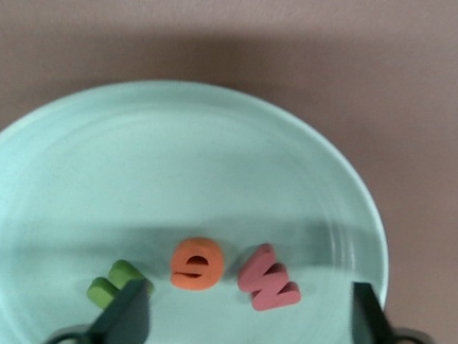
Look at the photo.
Q: Say the move that gets the fingers lined up with the round pale mint-green plate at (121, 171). Measure in meters. A rough figure will do.
A: Left 0.06 m, then up 0.05 m.
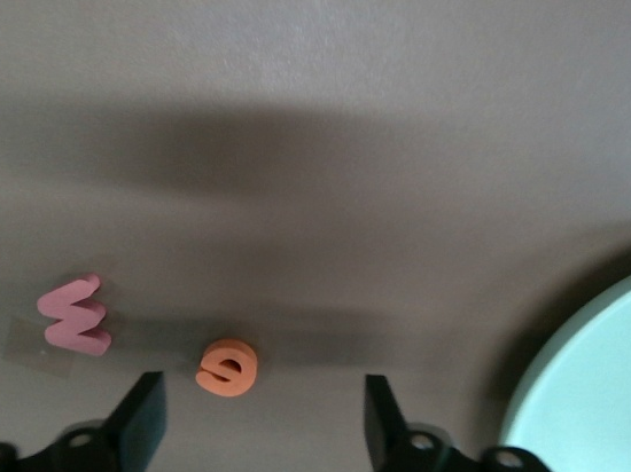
Q: Say the move that gets the fingers lined up with the round pale mint-green plate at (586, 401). Measure in meters. A rough figure will do.
A: Right 0.15 m, then down 0.03 m.
